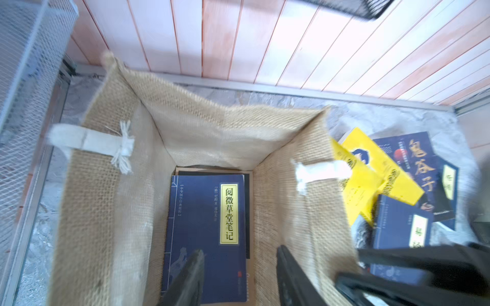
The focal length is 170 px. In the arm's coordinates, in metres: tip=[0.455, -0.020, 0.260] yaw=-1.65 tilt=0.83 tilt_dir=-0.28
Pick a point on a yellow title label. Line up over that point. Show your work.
Yellow title label: at (229, 214)
Where the gripper would land: (215, 232)
Offset right in the picture ≈ 0.023 m
Offset up in the picture ≈ 0.027 m
Picture right, in the arm's axes = (cos(yaw), sin(yaw)) = (cos(-1.65), sin(-1.65)) = (-0.079, -0.997)
Picture up, in the arm's axes = (-sin(yaw), cos(yaw)) = (0.997, -0.079)
Move = offset right × picture right + offset up × picture up = 0.023 × (-0.079, -0.997) + 0.027 × (0.997, -0.079) = (0.025, -0.025) m
New position = tip + move = (0.455, -0.020) + (0.025, -0.025) = (0.480, -0.045) m
Length of the move = √(0.025² + (-0.025)²) = 0.035 m
Lined up to begin with (within 0.02 m)? 0.035 ≥ 0.02, so no
